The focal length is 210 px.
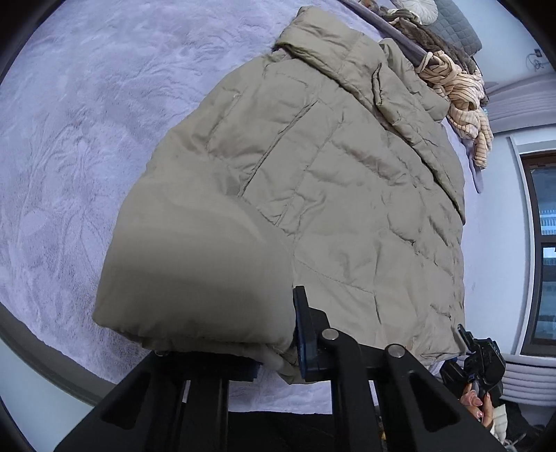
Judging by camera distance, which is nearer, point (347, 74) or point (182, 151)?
point (182, 151)

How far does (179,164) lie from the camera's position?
109 millimetres

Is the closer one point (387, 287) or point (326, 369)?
point (326, 369)

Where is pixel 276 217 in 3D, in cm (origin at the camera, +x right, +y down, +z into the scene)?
(-0.3, -1.5, 16.1)

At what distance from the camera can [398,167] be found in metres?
0.23

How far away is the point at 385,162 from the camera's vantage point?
221mm

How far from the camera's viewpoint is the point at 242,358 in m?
0.07

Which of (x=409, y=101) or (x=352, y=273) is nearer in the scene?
(x=352, y=273)

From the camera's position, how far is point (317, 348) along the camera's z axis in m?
0.07

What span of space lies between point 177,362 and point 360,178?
0.712 feet

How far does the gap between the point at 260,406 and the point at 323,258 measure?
5.67 inches

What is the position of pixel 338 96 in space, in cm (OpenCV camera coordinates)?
(7.2, -17.4, 21.6)

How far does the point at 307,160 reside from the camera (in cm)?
18.3

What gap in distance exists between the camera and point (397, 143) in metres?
0.26

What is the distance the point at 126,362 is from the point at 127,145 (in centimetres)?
15.9

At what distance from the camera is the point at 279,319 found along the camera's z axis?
77 mm

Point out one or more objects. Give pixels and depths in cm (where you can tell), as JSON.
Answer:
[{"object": "lavender plush bedspread", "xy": [87, 122]}, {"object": "window", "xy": [542, 250]}, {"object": "large khaki quilted puffer jacket", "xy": [330, 181], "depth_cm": 19.1}]
